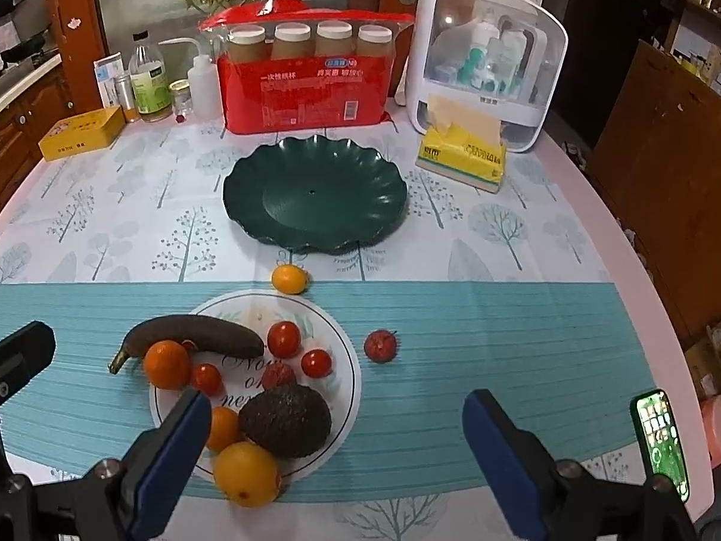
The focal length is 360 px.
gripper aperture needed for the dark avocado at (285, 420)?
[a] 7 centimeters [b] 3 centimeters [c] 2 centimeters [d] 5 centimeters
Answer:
a
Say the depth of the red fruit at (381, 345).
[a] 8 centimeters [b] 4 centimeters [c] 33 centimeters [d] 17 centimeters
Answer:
c
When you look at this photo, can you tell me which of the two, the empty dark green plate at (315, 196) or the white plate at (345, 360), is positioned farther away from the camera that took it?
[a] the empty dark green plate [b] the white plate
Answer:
a
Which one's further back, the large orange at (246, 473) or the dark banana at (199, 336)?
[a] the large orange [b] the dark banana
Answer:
b
